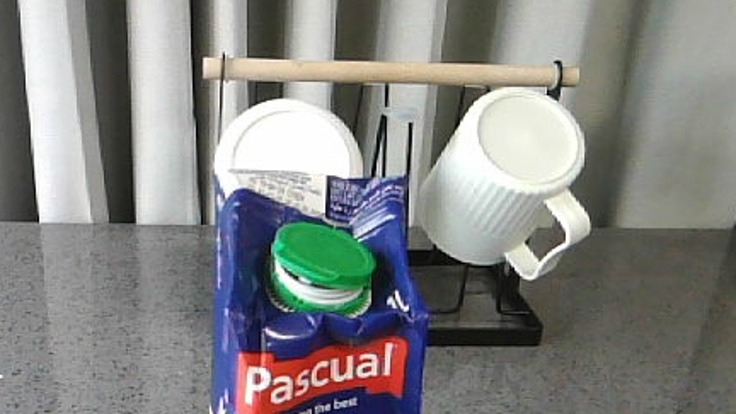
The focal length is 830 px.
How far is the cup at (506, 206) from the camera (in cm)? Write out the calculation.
Real span ≈ 11.5 cm
Endpoints: (472, 262), (565, 110)
Apparent span = sqrt((565 - 472)^2 + (262 - 110)^2) = 178 px
Depth = focal length * real span / apparent span = 830 * 11.5 / 178 = 53.6 cm
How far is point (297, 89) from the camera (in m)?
0.65
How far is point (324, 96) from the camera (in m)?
0.67
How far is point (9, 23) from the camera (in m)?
0.68
